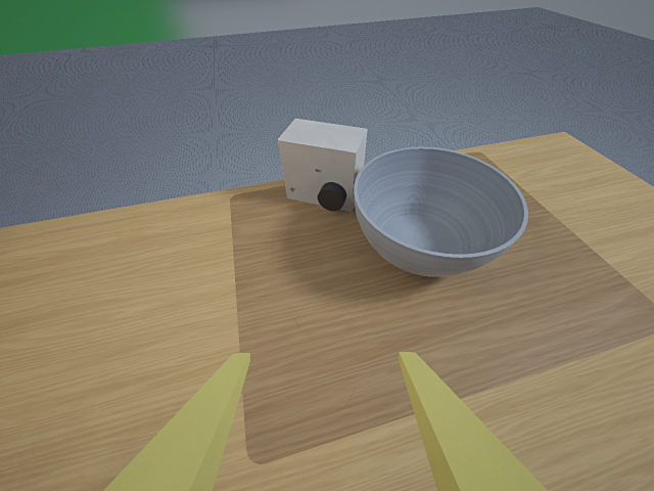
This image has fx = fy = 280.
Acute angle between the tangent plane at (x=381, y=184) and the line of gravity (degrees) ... 22
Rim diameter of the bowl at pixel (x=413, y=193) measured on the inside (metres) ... 0.16
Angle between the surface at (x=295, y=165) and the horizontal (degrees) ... 90
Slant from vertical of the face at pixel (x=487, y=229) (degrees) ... 28
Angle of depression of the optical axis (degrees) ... 50
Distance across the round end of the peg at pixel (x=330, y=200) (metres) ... 0.04
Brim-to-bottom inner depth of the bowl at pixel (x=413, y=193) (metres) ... 0.08
